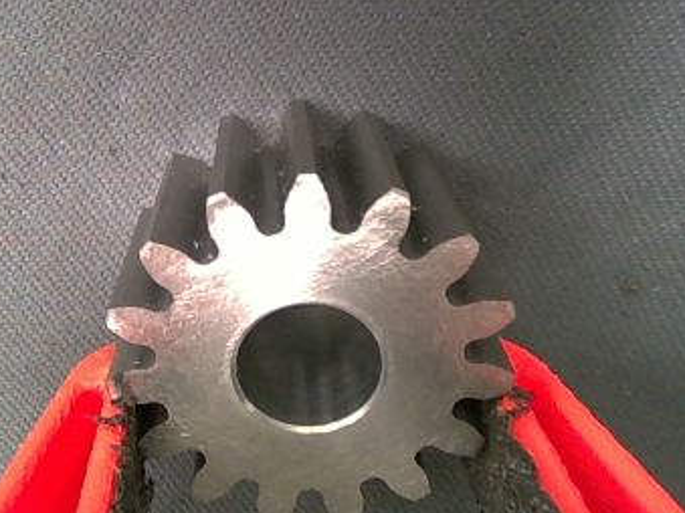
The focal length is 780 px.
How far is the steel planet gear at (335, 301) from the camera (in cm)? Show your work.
True span ≈ 3.6 cm
Edge pixels: (149, 403), (465, 231)
Span in pixels = √((465 - 149)² + (403 - 231)²) = 360 px
Distance = focal length × true span / span in pixels = 780 × 3.6 / 360 = 7.8 cm
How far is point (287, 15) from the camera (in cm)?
9.1
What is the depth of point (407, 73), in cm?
9.2
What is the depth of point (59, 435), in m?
0.078
